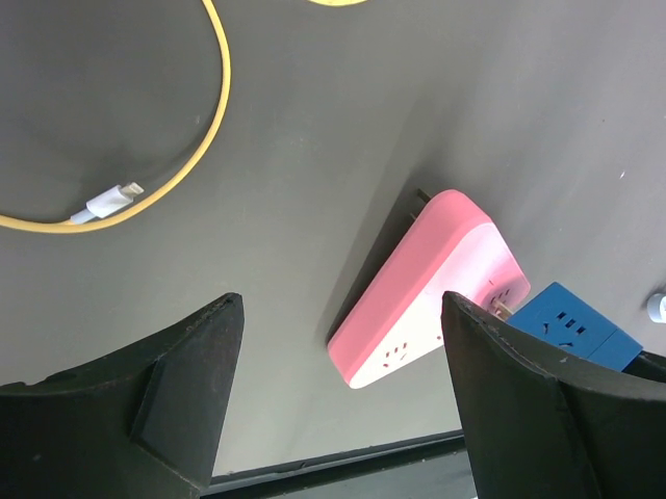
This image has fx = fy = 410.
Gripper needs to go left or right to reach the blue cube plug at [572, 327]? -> Should be right.
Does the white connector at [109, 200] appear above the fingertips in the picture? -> Yes.
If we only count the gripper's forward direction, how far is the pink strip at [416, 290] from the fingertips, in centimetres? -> Approximately 4.1 centimetres.
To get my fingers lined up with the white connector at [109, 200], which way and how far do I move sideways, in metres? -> About 0.089 metres left.
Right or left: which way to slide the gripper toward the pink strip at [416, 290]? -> Should be right.
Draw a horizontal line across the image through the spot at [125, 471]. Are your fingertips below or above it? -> In the image, the fingertips are above the spot at [125, 471].
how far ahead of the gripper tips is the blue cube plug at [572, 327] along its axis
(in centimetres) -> 3.5 centimetres.
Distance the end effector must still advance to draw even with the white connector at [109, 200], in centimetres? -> About 3.2 centimetres along the axis.
